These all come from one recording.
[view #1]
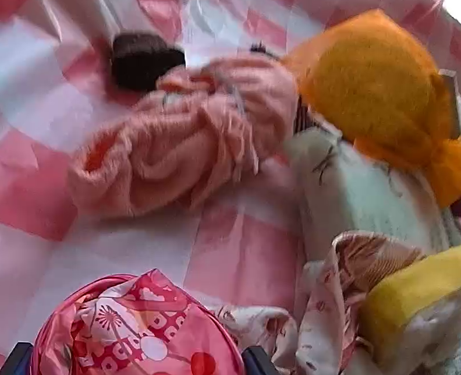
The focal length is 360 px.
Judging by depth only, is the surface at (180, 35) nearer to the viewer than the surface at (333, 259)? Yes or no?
No
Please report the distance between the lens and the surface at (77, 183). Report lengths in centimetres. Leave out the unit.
12
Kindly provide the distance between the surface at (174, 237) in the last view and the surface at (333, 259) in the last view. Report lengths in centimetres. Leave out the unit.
7
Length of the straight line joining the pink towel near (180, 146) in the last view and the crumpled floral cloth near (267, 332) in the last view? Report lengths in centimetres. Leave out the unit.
8
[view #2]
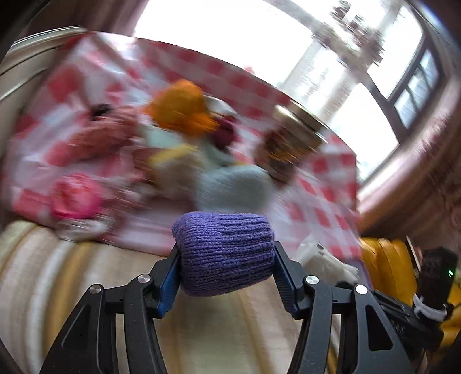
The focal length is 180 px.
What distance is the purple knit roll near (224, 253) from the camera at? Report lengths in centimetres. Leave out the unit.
8
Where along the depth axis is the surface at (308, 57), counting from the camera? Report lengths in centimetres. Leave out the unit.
52
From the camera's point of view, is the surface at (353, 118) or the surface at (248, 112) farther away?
surface at (353, 118)
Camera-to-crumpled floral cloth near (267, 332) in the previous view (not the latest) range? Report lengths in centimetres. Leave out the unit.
13
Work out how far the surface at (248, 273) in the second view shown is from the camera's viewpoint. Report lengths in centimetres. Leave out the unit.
8
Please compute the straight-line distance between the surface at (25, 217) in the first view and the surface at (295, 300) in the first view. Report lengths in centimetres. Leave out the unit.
13
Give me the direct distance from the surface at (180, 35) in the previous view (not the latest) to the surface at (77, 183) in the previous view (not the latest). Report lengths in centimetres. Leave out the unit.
21
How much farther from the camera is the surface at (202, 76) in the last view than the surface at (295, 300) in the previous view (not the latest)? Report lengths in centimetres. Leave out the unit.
31
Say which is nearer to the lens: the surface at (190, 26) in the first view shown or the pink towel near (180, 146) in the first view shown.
pink towel near (180, 146) in the first view shown
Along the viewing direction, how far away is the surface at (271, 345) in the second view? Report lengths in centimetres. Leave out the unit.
12
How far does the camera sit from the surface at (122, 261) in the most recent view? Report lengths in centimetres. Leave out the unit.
13
